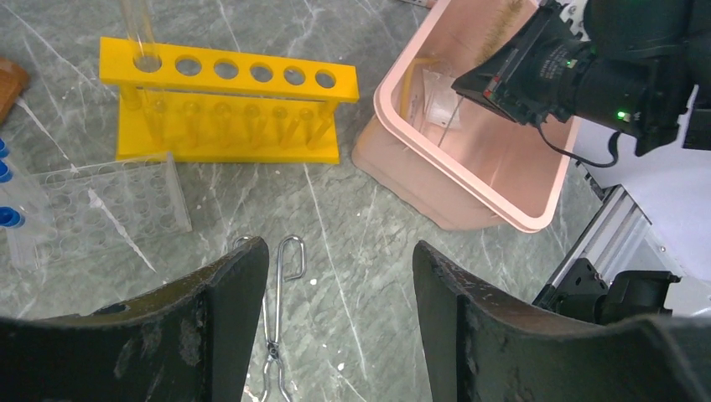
To keep the part of the yellow tube stand at 243,116 in view, which half of the photo should you cover, the left or right?
Right.
If you swept your gaze across the photo from one side edge to the other, which edge, left or right, should you start from to reach the pink bin at 480,182 as early as possible?
Right.
